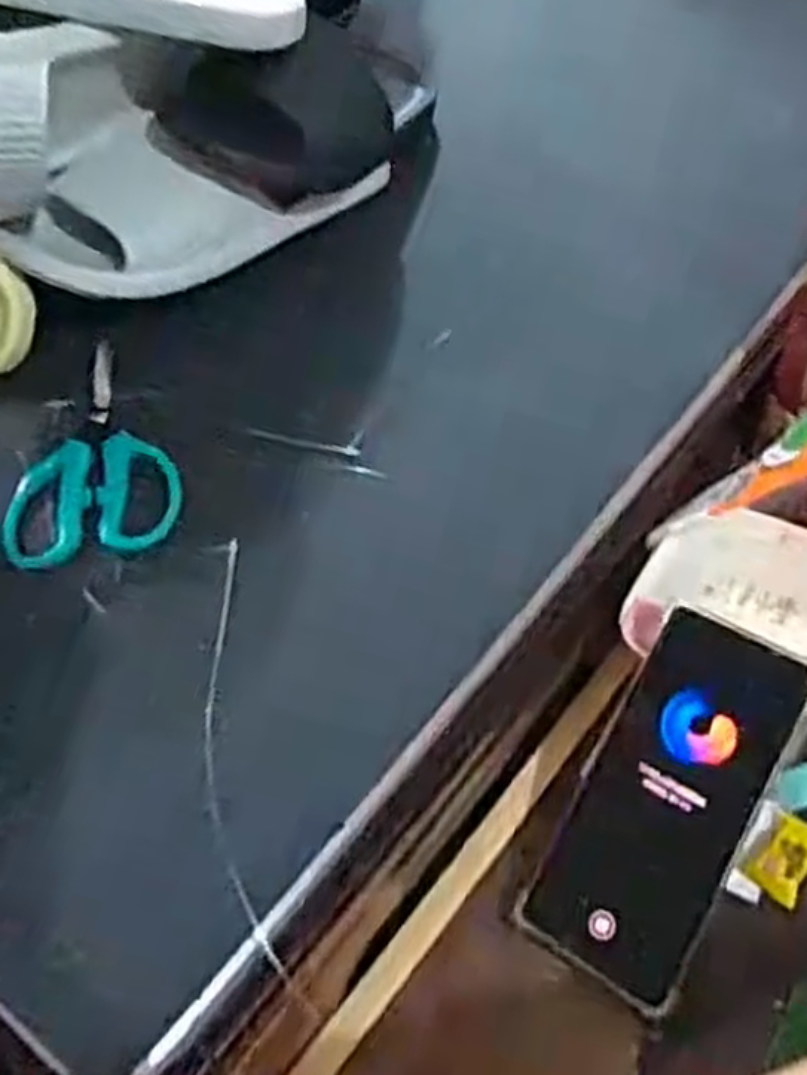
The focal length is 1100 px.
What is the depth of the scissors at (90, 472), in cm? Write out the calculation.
Opposite edges: (114, 357), (0, 549)
True span across the line of sight: about 12.3 cm
Span in pixels = sqrt((114 - 0)^2 + (549 - 357)^2) = 223 px
Depth = focal length * true span / span in pixels = 1100 * 12.3 / 223 = 60.7 cm
